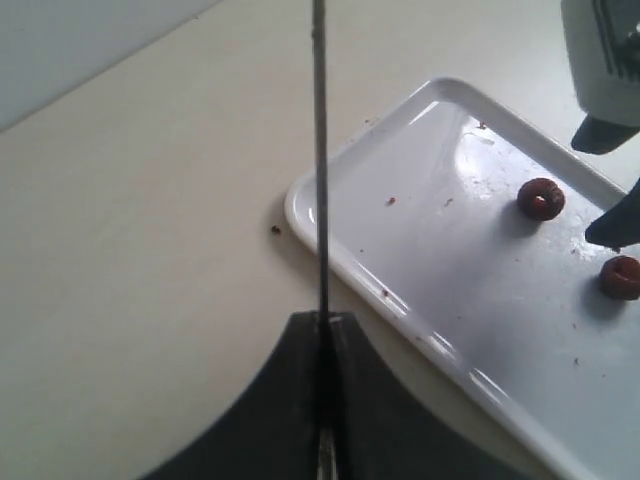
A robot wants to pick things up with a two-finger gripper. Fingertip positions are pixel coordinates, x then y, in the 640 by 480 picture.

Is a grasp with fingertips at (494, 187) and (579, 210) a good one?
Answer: Yes

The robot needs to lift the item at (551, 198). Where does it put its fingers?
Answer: [[498, 173], [575, 236]]

